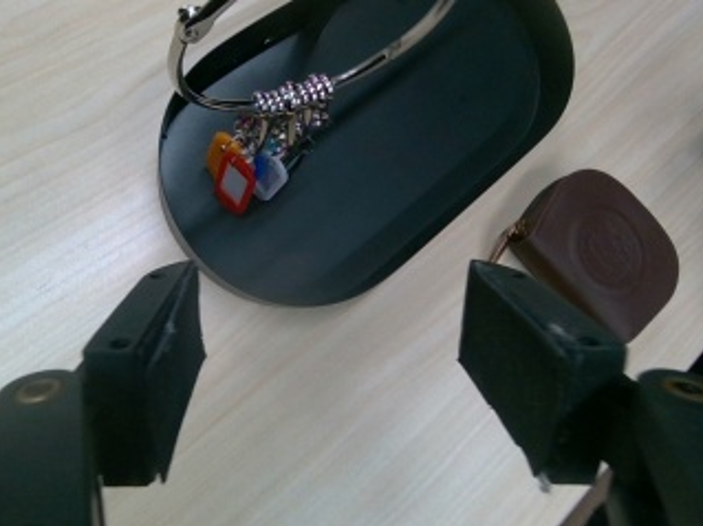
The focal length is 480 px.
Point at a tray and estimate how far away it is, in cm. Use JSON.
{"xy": [393, 188], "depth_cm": 30.0}
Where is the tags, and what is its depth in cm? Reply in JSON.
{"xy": [239, 174], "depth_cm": 24.4}
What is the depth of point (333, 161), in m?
0.291
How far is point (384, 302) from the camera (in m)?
0.289
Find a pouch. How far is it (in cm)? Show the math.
Pixel: (600, 254)
Edges: (534, 200), (671, 296)
Apparent span = sqrt((671 - 534)^2 + (296 - 200)^2) = 167 px
True span ≈ 11.2 cm
Distance from the camera = focal length * true span / apparent span = 480 * 11.2 / 167 = 32.2 cm
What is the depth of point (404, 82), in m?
0.311
